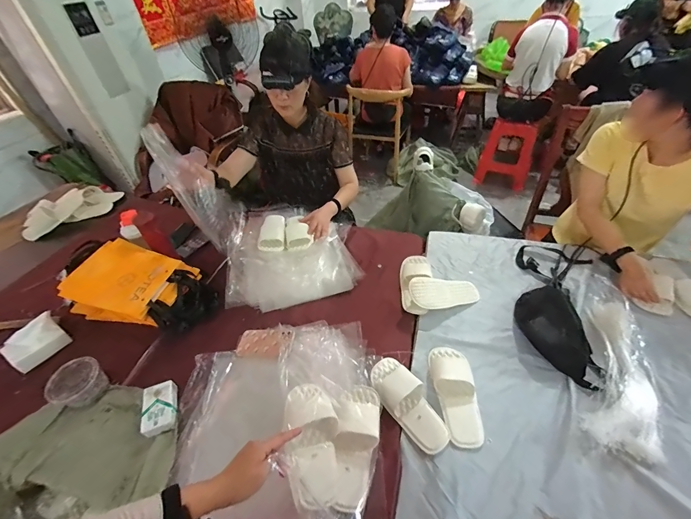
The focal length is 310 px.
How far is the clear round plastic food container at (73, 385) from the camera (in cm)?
79.5
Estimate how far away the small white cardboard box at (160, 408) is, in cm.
75.5
